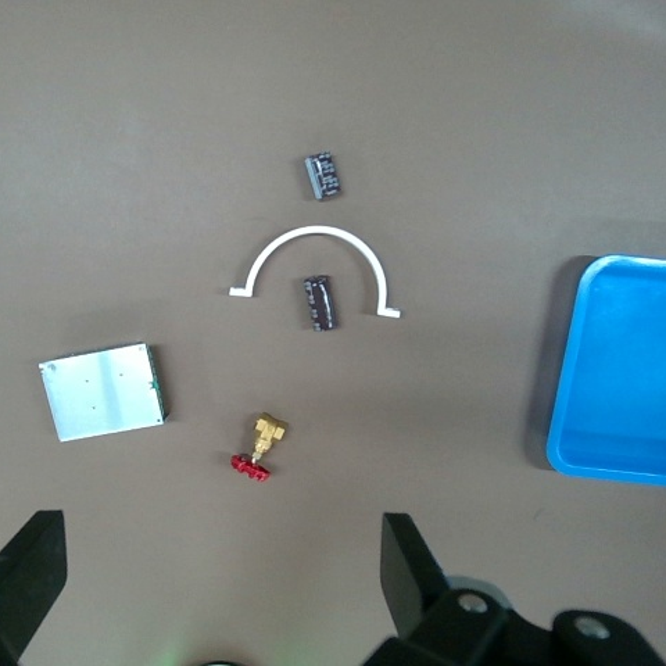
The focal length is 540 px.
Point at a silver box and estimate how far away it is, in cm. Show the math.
Position in the image: (100, 391)
Endpoints: (50, 403), (157, 382)
Size in the image = √((157 - 50)² + (403 - 382)²) = 109 px
Real size ≈ 13.0 cm
Depth = focal length × real size / size in the image = 540 × 13.0 / 109 = 64.4 cm
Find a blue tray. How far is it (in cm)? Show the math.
Position in the image: (623, 419)
Endpoints: (620, 479), (642, 258)
Size in the image = √((642 - 620)² + (479 - 258)²) = 222 px
Real size ≈ 26.2 cm
Depth = focal length × real size / size in the image = 540 × 26.2 / 222 = 63.7 cm
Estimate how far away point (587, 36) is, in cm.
58.6
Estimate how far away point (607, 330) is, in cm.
63.8
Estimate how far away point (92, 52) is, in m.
0.603
